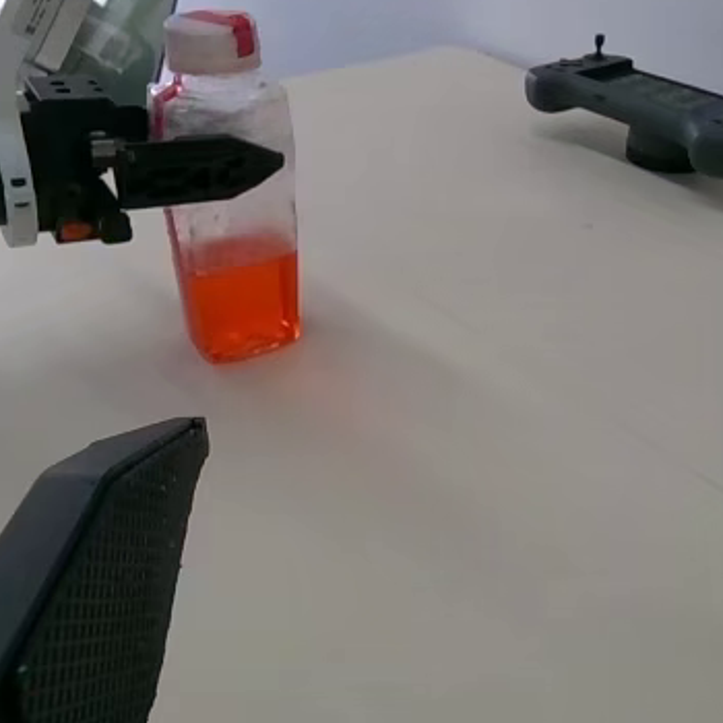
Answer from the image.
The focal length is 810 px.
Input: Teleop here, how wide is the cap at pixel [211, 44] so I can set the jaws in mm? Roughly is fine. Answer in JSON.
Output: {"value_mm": 38}
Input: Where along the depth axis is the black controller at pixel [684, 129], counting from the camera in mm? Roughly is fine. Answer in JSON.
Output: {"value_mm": 571}
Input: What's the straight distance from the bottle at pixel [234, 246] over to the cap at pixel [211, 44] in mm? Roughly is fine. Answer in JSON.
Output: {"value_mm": 88}
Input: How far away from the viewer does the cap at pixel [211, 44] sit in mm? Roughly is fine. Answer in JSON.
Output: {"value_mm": 337}
